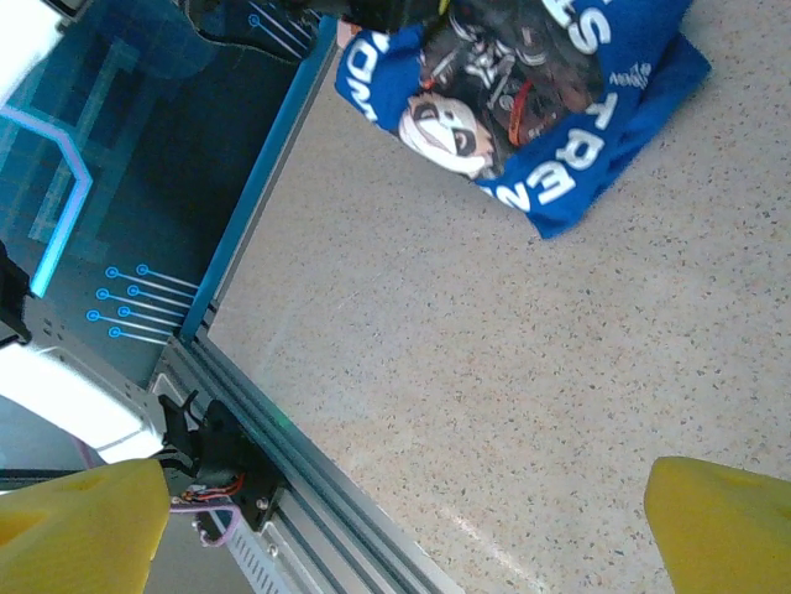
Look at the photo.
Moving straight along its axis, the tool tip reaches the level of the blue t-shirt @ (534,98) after 34.5 cm.
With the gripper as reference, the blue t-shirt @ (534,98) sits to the right.
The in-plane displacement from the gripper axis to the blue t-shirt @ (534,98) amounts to 10.6 cm right and 4.8 cm up.
